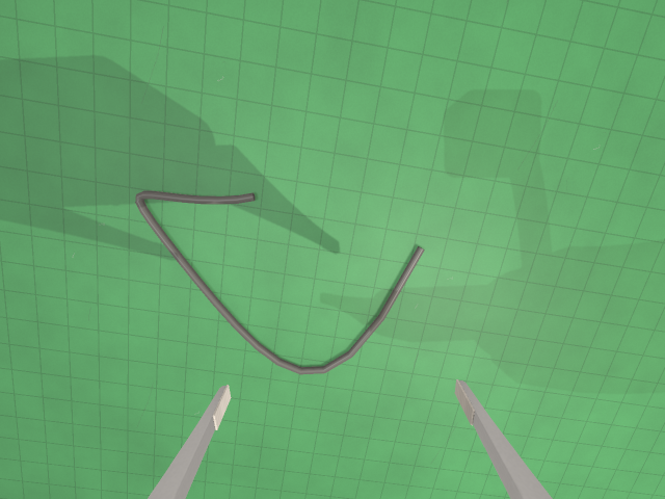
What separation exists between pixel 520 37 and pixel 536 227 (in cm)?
11.0

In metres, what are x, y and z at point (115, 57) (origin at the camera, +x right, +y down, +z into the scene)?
(-0.121, -0.107, 0.166)

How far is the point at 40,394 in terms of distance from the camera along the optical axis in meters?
0.22

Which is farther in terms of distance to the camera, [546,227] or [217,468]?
[217,468]

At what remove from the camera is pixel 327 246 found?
0.633ft

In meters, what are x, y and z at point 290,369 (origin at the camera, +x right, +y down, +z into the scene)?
(-0.029, 0.084, 0.208)

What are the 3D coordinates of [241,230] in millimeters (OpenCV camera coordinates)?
(-58, -12, 190)

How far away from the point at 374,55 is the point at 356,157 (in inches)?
2.20

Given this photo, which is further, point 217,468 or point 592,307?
point 217,468

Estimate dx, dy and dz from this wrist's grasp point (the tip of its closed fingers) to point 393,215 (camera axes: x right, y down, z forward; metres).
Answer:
(0.035, -0.074, 0.076)

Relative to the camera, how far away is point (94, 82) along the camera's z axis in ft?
0.56

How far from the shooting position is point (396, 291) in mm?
196

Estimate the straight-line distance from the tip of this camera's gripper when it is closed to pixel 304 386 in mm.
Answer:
116

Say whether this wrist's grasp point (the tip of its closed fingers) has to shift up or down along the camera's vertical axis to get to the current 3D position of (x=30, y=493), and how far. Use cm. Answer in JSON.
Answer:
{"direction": "down", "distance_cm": 14.1}

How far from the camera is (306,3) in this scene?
0.16 meters

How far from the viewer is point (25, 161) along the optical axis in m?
0.18

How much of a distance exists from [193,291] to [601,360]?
0.29m

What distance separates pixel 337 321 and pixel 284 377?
58 millimetres

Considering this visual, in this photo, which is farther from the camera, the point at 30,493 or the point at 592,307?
the point at 30,493

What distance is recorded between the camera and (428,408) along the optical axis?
22.3 cm

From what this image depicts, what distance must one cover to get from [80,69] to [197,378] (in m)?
0.21

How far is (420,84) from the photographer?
171 millimetres

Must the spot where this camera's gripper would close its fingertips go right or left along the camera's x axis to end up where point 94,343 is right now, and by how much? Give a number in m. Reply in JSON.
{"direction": "left", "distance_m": 0.170}

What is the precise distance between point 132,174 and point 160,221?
0.105ft

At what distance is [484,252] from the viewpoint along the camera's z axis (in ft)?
0.64
